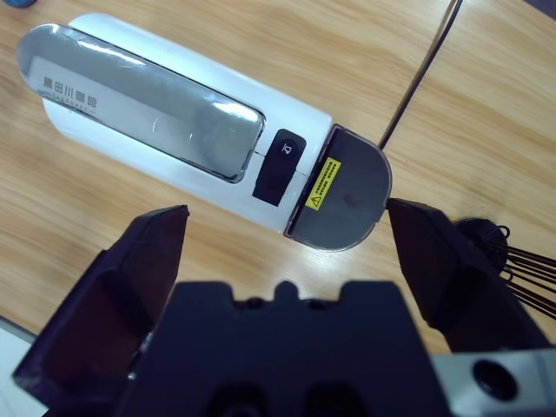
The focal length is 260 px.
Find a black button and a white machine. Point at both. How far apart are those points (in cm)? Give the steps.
Black button: pixel (287, 149), depth ≈ 16.7 cm
White machine: pixel (124, 91), depth ≈ 16.6 cm
Difference in the image plane ≈ 11.2 cm
Depth difference = 16.7 − 16.6 = 0.1 cm
Straight-line distance = √(difference in the image plane² + depth difference²) = √(11.2² + 0.1²) = 11.2 cm
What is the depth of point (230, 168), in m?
0.17
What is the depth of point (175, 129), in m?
0.17
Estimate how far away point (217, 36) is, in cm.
36.7
